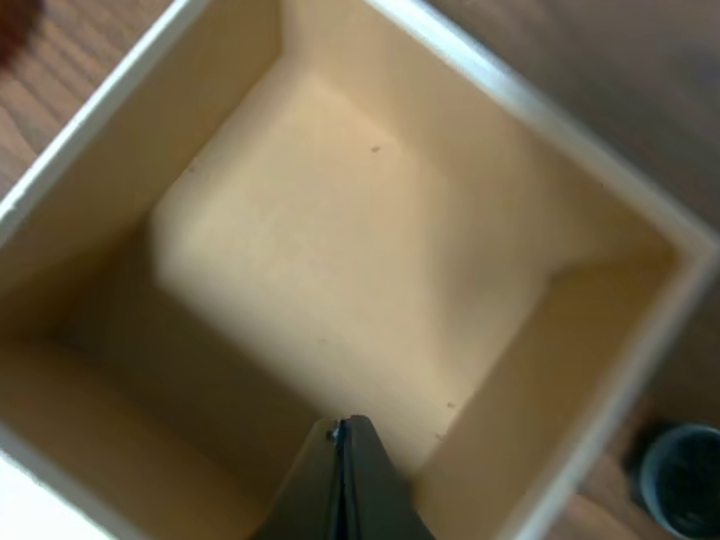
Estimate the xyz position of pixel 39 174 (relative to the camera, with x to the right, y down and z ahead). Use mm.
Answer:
(-95, -28, 151)

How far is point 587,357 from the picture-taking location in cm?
19.1

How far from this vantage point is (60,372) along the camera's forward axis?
0.218 meters

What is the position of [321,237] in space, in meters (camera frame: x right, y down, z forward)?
(-0.019, -0.016, 0.260)

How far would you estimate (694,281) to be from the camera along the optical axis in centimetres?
17.3

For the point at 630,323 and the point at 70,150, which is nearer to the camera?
the point at 70,150

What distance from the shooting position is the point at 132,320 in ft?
0.812

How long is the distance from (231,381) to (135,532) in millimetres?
103

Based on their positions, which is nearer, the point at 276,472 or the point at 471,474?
the point at 471,474

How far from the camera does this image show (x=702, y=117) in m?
0.289

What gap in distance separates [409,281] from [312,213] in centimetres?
5.9

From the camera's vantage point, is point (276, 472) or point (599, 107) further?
point (599, 107)

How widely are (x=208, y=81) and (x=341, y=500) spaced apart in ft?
0.594

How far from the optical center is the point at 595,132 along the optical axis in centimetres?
28.1

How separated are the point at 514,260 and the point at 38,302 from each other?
0.716ft

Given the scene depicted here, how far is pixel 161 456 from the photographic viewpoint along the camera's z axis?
21.5 cm

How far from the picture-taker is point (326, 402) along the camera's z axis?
25.5 cm

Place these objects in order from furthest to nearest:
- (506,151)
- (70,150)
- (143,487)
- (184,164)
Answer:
(184,164)
(506,151)
(143,487)
(70,150)

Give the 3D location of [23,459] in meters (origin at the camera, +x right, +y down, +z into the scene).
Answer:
(-0.097, 0.055, 0.147)

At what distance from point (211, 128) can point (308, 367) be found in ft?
0.407

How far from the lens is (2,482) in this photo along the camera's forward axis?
0.237 m

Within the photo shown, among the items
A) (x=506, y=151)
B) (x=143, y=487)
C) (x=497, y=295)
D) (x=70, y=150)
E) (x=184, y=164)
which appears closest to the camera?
(x=70, y=150)

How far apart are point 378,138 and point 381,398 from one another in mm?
130
